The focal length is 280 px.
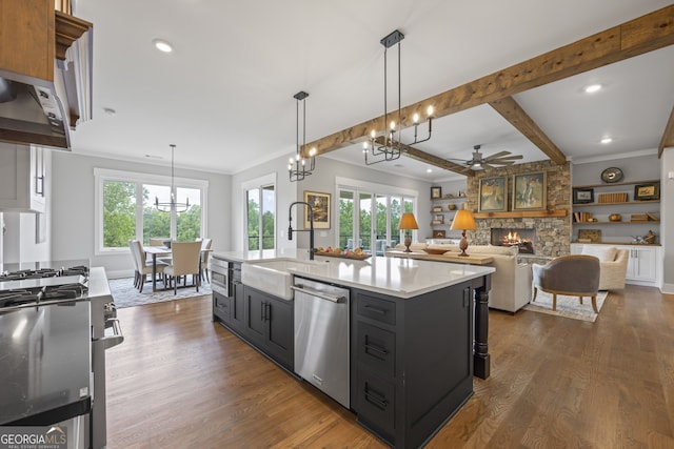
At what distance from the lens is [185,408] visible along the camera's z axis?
1.89 metres

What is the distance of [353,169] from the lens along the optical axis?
6.83 metres

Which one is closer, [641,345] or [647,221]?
[641,345]

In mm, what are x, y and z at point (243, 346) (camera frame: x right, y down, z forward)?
(-944, 1238, 2855)

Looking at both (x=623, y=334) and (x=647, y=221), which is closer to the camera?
(x=623, y=334)

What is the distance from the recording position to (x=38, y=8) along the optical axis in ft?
2.41

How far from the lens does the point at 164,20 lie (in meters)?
2.18

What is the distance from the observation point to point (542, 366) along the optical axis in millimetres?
2441

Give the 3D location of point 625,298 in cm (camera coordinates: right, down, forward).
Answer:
(485, 124, 474)

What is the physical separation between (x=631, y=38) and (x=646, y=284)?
599cm

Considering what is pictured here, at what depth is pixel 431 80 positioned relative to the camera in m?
3.06

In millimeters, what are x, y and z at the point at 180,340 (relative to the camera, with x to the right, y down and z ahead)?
(-1662, 1231, 2994)

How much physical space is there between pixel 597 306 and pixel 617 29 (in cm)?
381

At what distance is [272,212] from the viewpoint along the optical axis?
6.52 m

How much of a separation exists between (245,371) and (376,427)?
4.06ft

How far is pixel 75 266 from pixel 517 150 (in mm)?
7330

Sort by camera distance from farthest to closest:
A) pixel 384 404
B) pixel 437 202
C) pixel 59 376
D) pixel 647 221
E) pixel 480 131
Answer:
1. pixel 437 202
2. pixel 647 221
3. pixel 480 131
4. pixel 384 404
5. pixel 59 376

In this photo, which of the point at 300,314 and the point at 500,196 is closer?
the point at 300,314

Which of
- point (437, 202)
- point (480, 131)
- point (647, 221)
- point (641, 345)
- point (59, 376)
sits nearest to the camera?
point (59, 376)

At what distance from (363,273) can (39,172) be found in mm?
2660

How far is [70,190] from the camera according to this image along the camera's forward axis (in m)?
5.82

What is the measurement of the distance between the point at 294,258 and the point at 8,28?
244cm

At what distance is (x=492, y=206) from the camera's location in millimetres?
7551
